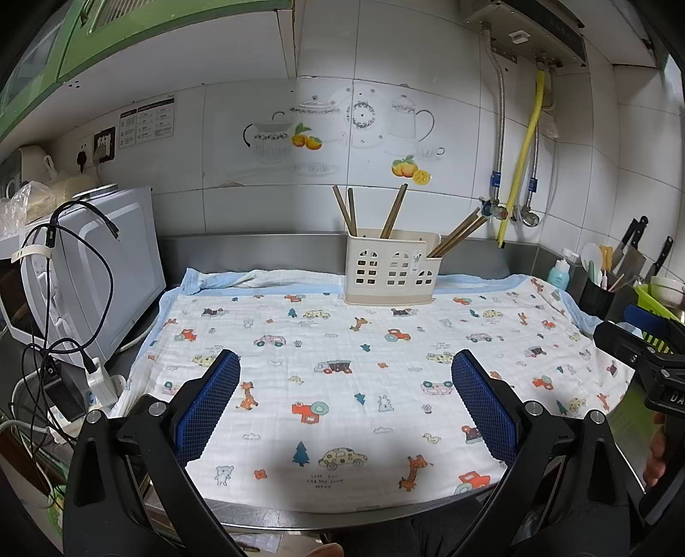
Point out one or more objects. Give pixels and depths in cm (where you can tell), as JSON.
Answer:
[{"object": "white cartoon-print cloth", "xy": [368, 376], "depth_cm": 35.8}, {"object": "white microwave", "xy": [91, 262]}, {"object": "cream plastic utensil holder", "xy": [391, 267], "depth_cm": 50.5}]

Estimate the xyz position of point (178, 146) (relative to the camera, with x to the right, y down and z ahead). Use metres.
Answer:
(-0.379, -0.298, 0.457)

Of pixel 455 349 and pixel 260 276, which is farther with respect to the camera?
pixel 260 276

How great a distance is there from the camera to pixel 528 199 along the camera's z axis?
59.6cm

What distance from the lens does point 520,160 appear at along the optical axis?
0.532 m

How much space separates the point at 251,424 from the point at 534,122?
2.760 feet

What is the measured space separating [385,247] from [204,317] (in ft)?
1.211

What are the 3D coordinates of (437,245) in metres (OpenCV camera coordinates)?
(0.198, -0.069, 0.540)

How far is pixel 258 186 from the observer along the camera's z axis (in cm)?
53.6

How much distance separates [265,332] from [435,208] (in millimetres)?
488

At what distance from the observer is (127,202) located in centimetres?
34.3

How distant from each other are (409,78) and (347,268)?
1.533ft

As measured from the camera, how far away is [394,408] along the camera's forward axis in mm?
309

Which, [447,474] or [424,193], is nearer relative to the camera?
[447,474]

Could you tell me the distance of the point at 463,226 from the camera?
443 mm

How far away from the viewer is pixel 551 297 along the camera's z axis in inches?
22.10

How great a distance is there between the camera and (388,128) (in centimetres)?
51.9
